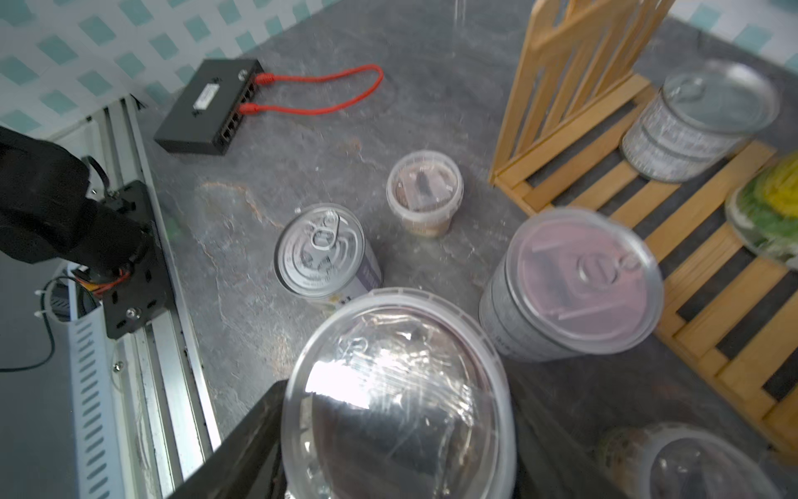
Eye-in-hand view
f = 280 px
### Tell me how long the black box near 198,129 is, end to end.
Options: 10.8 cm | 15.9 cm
15.9 cm

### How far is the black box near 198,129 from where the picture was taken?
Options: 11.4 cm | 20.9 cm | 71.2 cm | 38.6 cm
38.6 cm

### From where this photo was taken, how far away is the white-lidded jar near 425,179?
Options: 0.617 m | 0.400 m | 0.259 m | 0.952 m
0.259 m

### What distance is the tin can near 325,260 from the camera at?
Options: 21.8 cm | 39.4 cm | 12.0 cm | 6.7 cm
21.8 cm

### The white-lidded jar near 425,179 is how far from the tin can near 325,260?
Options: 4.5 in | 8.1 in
4.5 in

